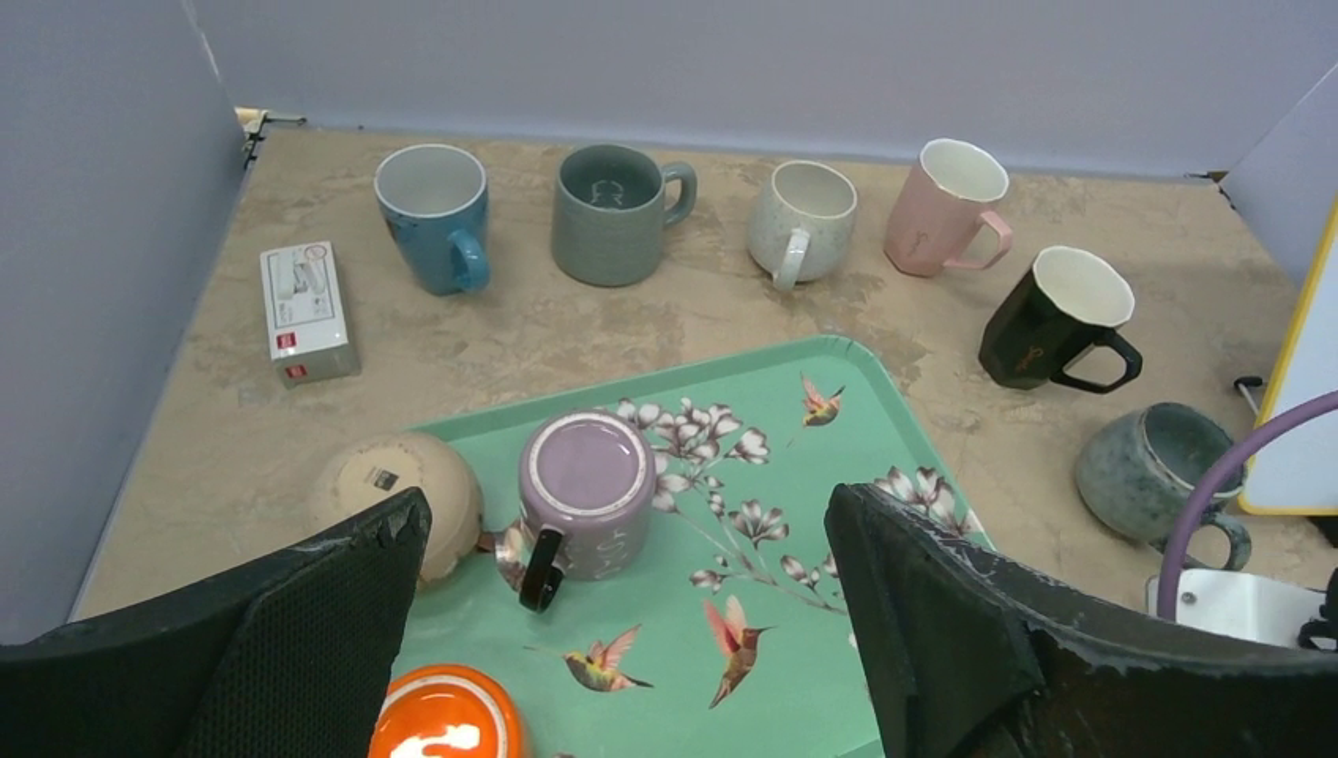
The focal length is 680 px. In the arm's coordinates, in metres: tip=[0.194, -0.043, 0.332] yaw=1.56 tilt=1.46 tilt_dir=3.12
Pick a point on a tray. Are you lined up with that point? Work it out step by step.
Tray: at (736, 545)
Spot straight below the gripper: (595, 737)
Gap right in the picture ≈ 0.091 m
Gap up in the picture ≈ 0.125 m
Picture right, in the arm's axes = (cos(yaw), sin(yaw)) = (cos(1.56), sin(1.56)) = (0.011, 1.000)
Picture up, in the arm's axes = (-sin(yaw), cos(yaw)) = (-1.000, 0.011)
Move = gap right × picture right + gap up × picture up = 0.091 × (0.011, 1.000) + 0.125 × (-1.000, 0.011) = (-0.124, 0.092) m
New position = tip + move = (0.194, -0.043) + (-0.124, 0.092) = (0.070, 0.049) m
Distance to move = √((-0.124)² + 0.092²) = 0.154 m
Lined up (within 0.02 m)? 0.154 ≥ 0.02, so no
